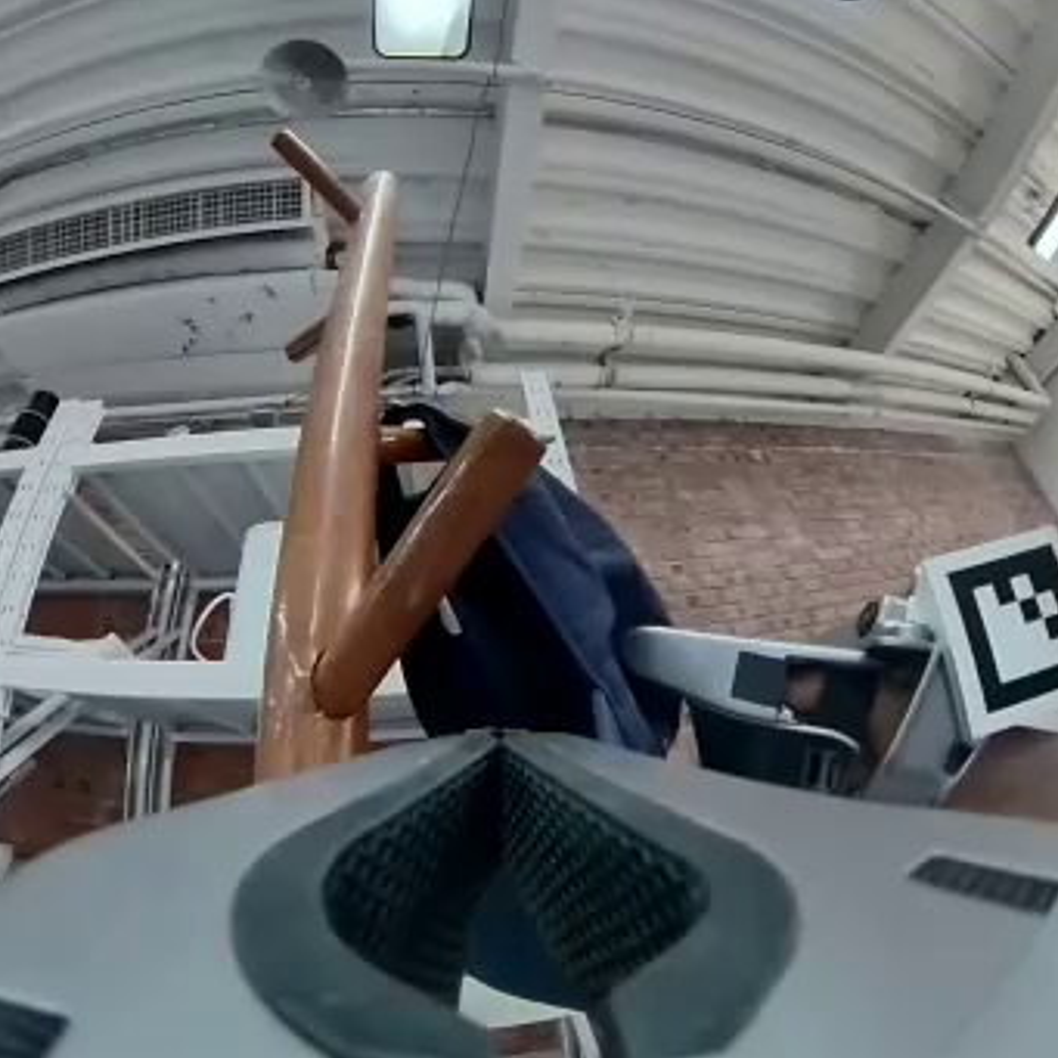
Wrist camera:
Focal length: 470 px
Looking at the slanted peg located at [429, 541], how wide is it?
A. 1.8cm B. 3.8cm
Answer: A
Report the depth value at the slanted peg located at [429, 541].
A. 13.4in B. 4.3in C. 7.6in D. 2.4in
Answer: B
